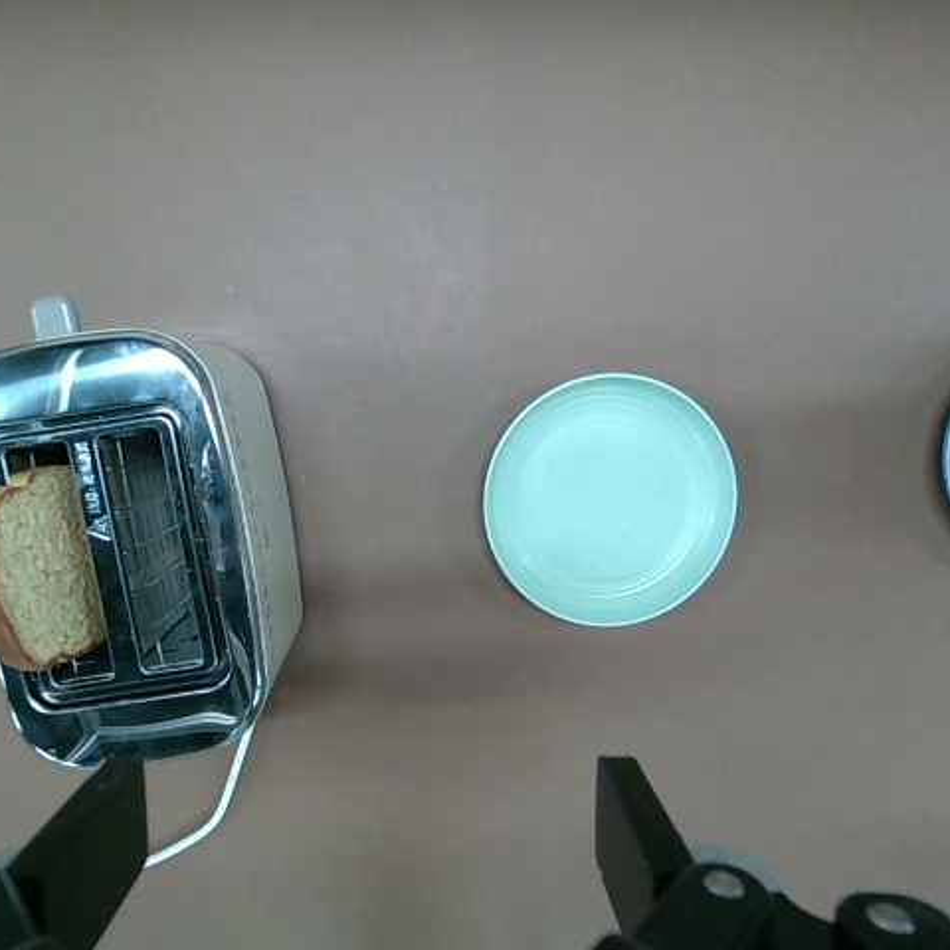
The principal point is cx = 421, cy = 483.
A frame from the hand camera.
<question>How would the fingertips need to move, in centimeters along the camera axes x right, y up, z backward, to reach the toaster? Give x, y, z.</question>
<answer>(-13.4, 9.7, -25.6)</answer>
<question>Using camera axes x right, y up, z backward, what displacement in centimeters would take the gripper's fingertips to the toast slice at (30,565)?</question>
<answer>(-19.7, 1.9, -24.1)</answer>
